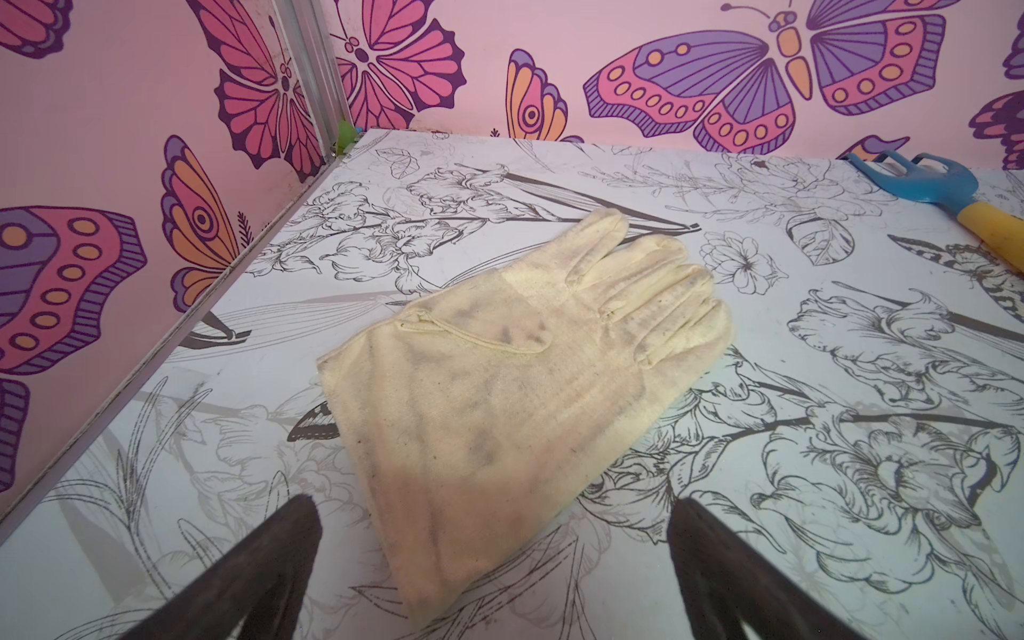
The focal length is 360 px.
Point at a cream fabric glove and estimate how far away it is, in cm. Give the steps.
Pixel: (488, 398)
Endpoints: (366, 494), (711, 289)
Span in pixels = sqrt((711 - 366)^2 + (494 - 289)^2) = 401 px
True span: about 21.9 cm
Depth = focal length * true span / span in pixels = 360 * 21.9 / 401 = 19.7 cm
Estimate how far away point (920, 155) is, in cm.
34.7
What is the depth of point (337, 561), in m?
0.15
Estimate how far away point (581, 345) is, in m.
0.21
